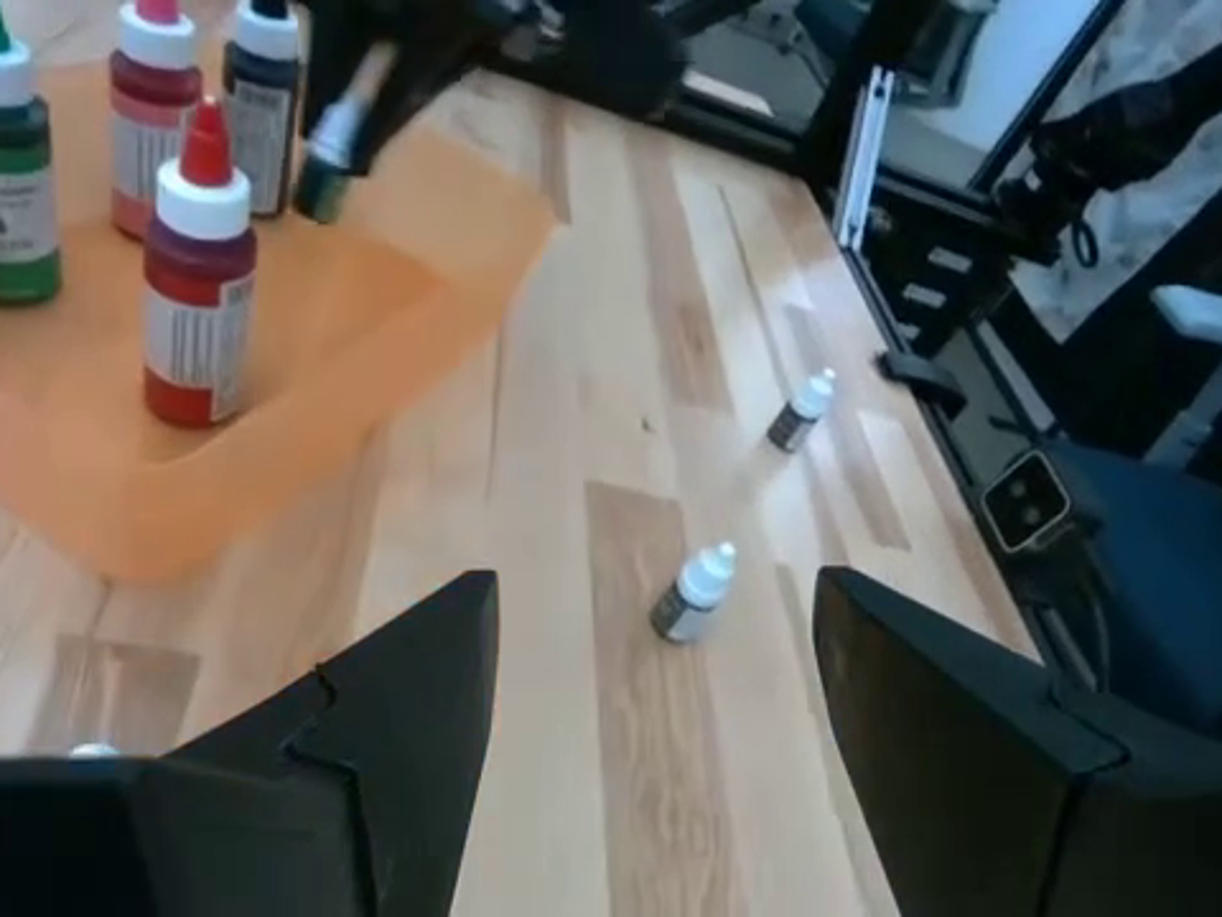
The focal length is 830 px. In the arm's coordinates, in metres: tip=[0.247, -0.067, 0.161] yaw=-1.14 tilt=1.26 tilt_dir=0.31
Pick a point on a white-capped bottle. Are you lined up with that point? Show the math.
White-capped bottle: pixel (681, 615)
Spot straight below the gripper: below the picture
Gap right in the picture ≈ 0.080 m
Gap up in the picture ≈ 0.139 m
Picture right, in the arm's axes = (cos(yaw), sin(yaw)) = (cos(-1.14), sin(-1.14)) = (0.418, -0.909)
Picture up, in the arm's axes = (-sin(yaw), cos(yaw)) = (0.909, 0.418)
Move = gap right × picture right + gap up × picture up = 0.080 × (0.418, -0.909) + 0.139 × (0.909, 0.418) = (0.160, -0.015) m
Goal = tip + move = (0.247, -0.067) + (0.160, -0.015) = (0.407, -0.082) m
Distance to move = √(0.160² + (-0.015)²) = 0.161 m
Lined up (within 0.02 m)? 0.161 ≥ 0.02, so no
